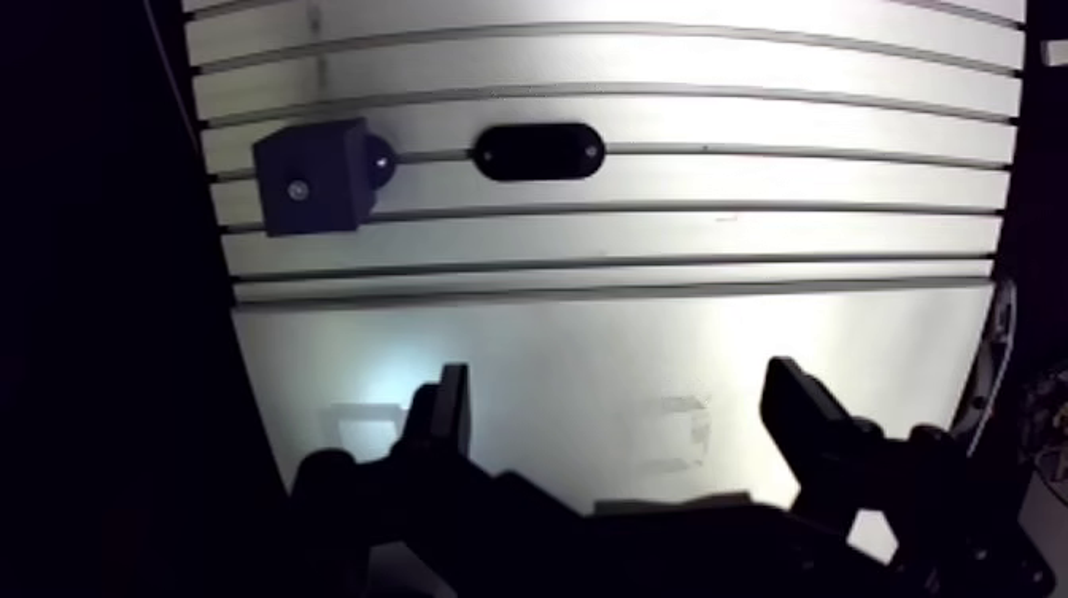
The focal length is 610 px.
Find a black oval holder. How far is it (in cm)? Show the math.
Position in the image: (541, 150)
Edges: (466, 151), (606, 151)
Apparent span = 606 - 466 = 140 px
Actual span ≈ 11.1 cm
Distance = focal length · actual span / apparent span = 610 · 11.1 / 140 = 48.4 cm
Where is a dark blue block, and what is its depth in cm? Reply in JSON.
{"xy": [313, 174], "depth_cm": 42.5}
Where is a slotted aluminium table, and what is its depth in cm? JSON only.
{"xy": [765, 174], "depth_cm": 48.7}
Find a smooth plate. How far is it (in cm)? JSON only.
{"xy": [636, 350], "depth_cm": 55.2}
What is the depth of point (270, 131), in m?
0.48
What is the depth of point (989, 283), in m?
0.51
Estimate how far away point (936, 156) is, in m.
0.47
